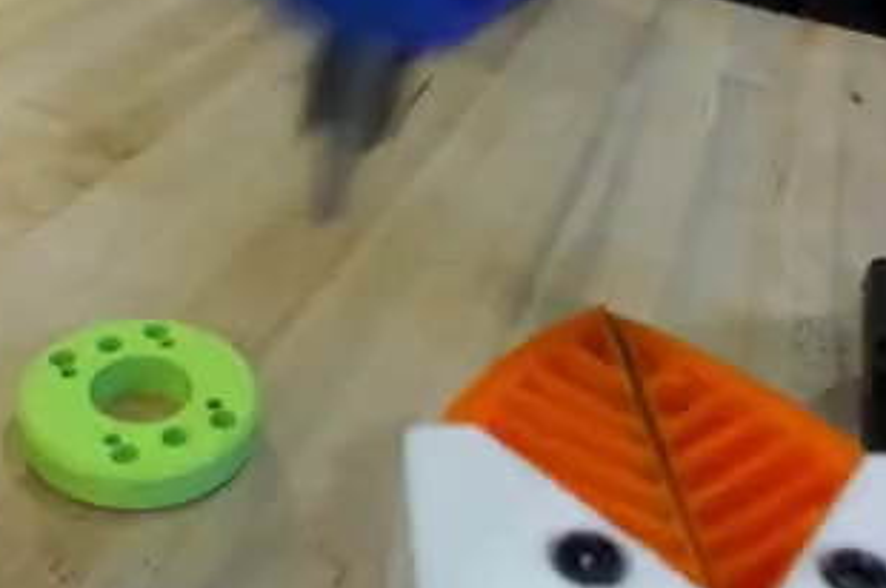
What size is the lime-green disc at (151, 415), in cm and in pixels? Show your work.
Physical size: about 8.5 cm
Edge pixels: (15, 415), (255, 415)
Size in the image = 255 - 15 = 240 px
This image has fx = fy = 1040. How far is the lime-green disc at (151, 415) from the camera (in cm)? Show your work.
Distance = focal length * physical size / size in the image = 1040 * 8.5 / 240 = 36.8 cm
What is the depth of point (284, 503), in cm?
37.7
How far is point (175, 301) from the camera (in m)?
0.466
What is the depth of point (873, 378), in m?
0.466
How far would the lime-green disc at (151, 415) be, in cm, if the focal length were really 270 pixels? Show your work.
Distance = focal length * physical size / size in the image = 270 * 8.5 / 240 = 9.6 cm
